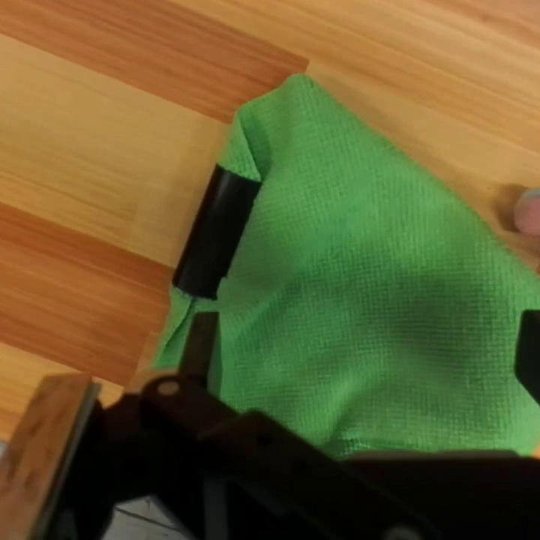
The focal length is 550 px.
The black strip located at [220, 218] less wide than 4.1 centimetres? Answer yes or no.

Yes

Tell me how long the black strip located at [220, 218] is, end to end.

5.0 centimetres

